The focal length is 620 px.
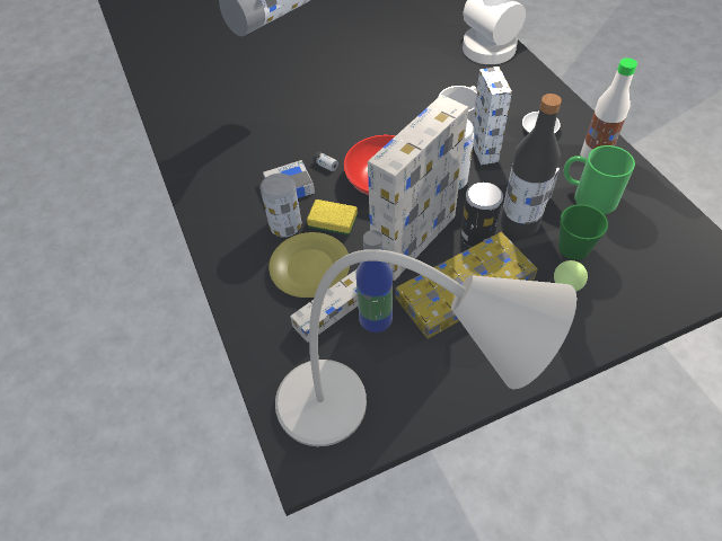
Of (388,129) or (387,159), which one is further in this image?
(388,129)

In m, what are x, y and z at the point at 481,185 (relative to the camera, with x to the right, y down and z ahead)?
(0.219, -0.155, 1.144)

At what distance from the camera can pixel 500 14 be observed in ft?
4.717

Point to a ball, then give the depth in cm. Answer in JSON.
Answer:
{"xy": [571, 274], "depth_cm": 110.5}

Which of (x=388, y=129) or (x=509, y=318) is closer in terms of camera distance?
(x=509, y=318)

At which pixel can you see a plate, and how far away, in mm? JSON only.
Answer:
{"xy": [306, 263], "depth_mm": 1203}

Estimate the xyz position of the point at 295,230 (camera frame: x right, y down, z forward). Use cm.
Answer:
(-13.2, -8.0, 123.9)

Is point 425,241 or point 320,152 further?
point 320,152

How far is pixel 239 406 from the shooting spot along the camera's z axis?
6.072 ft

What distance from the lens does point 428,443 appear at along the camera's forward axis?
3.246 feet

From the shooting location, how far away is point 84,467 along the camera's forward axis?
1757mm

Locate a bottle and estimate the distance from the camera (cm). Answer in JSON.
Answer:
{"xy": [375, 289], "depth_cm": 100.1}

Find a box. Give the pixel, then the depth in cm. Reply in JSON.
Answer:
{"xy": [490, 114], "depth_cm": 123.3}

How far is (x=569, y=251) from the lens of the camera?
1.172 m

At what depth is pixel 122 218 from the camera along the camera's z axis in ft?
7.591

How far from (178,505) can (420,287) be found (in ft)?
3.371

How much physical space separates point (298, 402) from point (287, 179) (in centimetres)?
42.0

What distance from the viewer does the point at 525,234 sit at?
1.220 m

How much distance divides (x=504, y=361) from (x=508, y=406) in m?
0.445

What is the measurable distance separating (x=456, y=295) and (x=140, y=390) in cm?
152.0

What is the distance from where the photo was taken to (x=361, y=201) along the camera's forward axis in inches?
51.09
